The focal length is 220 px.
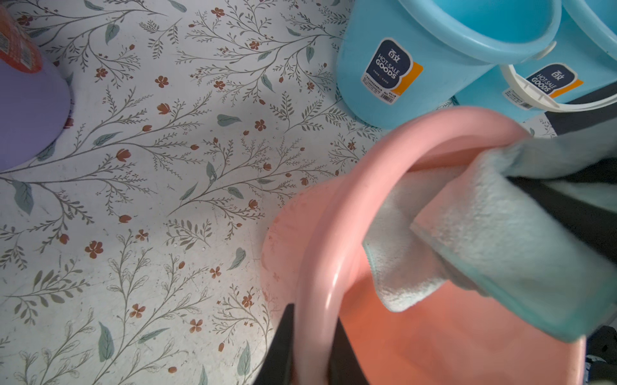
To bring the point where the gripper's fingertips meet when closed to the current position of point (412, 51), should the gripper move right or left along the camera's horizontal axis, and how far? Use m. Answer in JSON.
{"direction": "right", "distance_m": 0.105}

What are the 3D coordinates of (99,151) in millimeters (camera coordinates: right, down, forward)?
(-252, -47, 261)

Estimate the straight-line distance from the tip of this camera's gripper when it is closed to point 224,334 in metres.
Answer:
0.204

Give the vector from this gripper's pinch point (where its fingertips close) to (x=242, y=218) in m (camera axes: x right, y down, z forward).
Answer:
(-0.085, -0.018, 0.183)

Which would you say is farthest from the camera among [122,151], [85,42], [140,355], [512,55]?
[85,42]

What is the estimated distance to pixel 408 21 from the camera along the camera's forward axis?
0.660ft

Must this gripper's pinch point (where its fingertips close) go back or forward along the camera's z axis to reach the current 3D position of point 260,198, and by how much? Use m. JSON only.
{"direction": "forward", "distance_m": 0.194}

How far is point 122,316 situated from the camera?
229 mm

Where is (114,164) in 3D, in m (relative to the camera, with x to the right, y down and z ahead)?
(-0.234, -0.032, 0.261)

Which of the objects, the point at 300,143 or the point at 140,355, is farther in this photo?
the point at 300,143

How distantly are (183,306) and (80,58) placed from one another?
327 mm

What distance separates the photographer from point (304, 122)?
1.086 feet

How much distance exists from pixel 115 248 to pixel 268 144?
0.697 feet

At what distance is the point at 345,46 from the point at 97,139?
1.080 ft

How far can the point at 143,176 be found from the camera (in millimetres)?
265

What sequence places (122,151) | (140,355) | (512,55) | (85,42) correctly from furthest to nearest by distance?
(85,42) → (122,151) → (140,355) → (512,55)

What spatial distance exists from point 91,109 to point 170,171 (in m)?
0.121

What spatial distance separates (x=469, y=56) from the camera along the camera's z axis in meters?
0.204

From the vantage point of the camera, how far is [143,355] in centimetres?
22.5

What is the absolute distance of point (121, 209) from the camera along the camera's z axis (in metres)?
0.252

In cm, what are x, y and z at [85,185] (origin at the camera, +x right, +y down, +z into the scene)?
(-25.7, -0.7, 24.9)

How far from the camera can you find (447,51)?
0.205 metres

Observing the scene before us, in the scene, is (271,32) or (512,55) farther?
(271,32)

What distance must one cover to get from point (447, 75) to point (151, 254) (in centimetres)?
37.7

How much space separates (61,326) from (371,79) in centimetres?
42.3

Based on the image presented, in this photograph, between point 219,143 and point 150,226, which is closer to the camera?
point 150,226

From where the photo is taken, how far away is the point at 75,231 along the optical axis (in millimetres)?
237
